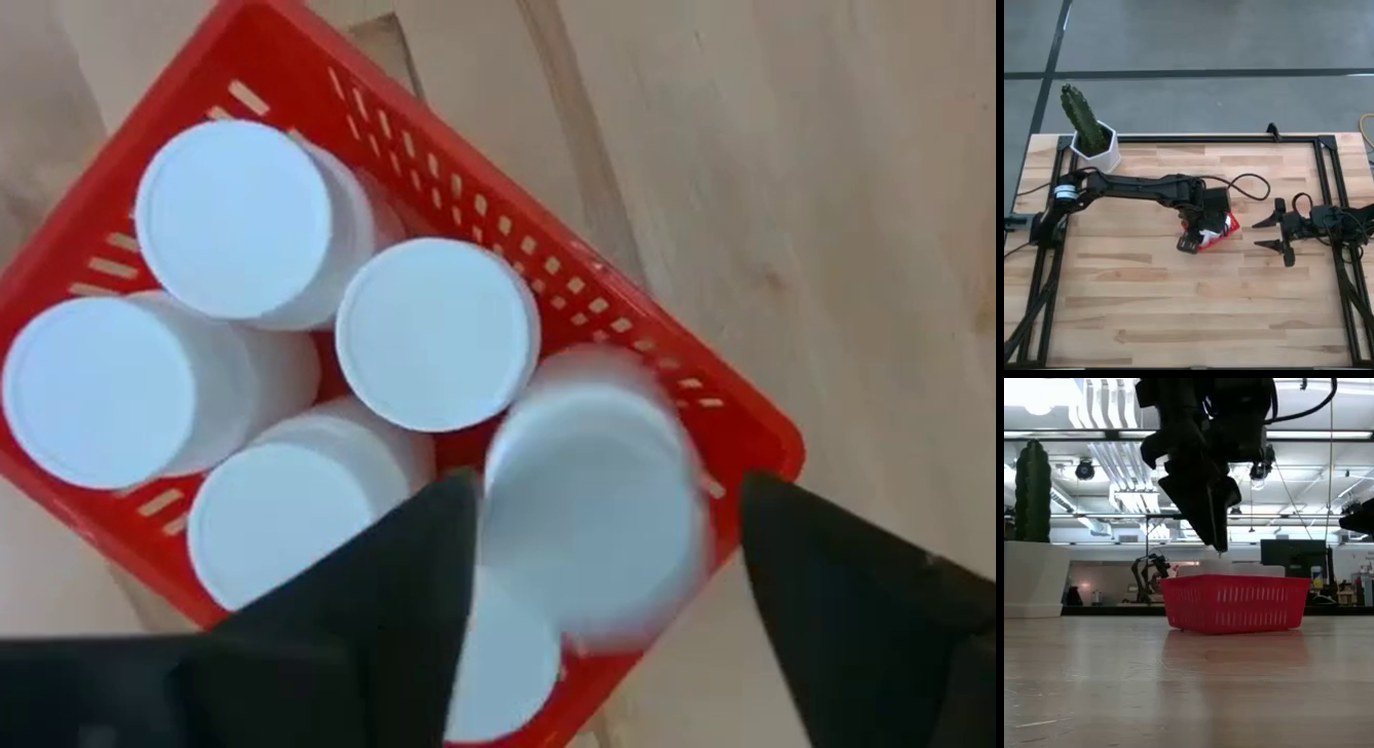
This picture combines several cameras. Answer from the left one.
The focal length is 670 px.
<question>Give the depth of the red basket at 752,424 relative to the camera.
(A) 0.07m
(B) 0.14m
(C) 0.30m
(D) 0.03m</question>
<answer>(B)</answer>
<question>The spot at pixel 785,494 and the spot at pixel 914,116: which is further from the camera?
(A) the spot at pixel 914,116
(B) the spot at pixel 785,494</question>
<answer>(A)</answer>
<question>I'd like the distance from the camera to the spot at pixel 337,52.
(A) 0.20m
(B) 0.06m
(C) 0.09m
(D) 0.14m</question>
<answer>(D)</answer>
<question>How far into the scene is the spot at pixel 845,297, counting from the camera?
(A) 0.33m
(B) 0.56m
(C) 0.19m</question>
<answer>(C)</answer>
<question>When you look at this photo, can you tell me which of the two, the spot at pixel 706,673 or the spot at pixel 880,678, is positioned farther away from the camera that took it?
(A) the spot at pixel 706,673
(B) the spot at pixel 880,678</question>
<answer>(A)</answer>
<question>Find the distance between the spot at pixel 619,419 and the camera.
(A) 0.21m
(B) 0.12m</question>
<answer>(B)</answer>
